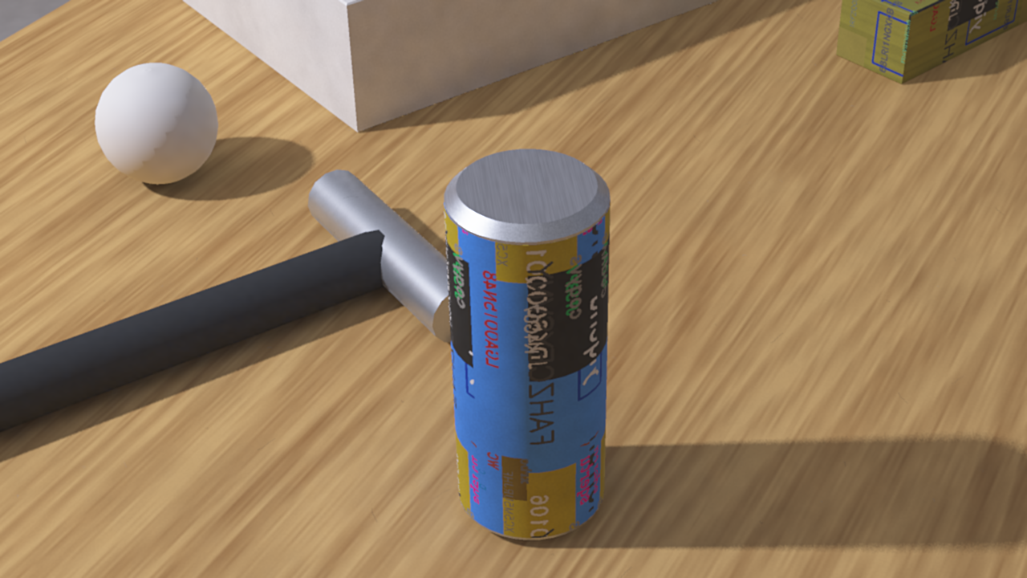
**Can you tell me which is farther away, the can seen at (x=529, y=339) or the ball seen at (x=156, y=123)?**
The ball

**Can you tell me which is farther away, point (x=490, y=368) or point (x=225, y=330)?**
Point (x=225, y=330)

**Can you tell me which is farther away, the hammer seen at (x=242, y=306) or point (x=570, y=421)?**
The hammer seen at (x=242, y=306)

**Can you tell me which is farther away, point (x=366, y=88) or point (x=745, y=318)?**
Point (x=366, y=88)

**Can you tell me which is farther away, point (x=657, y=233) or point (x=478, y=531)?**
Point (x=657, y=233)

**need distance the hammer seen at (x=242, y=306) to the can seen at (x=529, y=339)
No need to be exact.**
7 in

**How long would a straight line from the ball seen at (x=156, y=123) to point (x=366, y=88) be? No need to be exact.**
4 in

